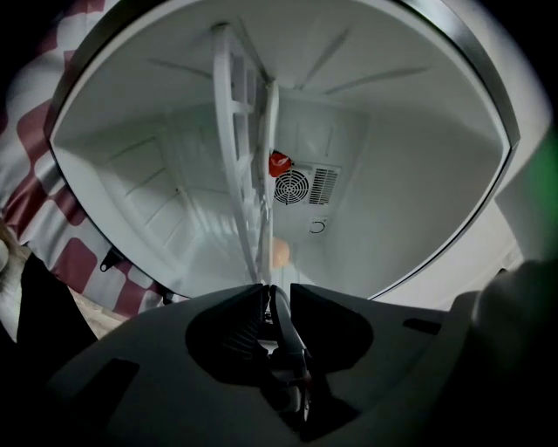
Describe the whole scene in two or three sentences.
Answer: A black gripper is facing into an open white compartment with a round vent on its back wall and a white rack-like piece standing upright inside. A small red item and a rounded peach-coloured item are also inside. Outside on the left is a red and white checkered cloth.
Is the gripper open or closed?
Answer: The gripper looks nearly closed, with only a narrow gap between its fingertips.
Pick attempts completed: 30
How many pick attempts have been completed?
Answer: 30 pick attempts have been completed.
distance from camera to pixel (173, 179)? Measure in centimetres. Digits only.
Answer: 23
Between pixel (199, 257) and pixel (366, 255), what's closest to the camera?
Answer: pixel (366, 255)
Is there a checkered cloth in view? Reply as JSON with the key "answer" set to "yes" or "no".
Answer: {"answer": "yes"}
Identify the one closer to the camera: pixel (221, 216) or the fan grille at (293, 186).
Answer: fan grille at (293, 186)
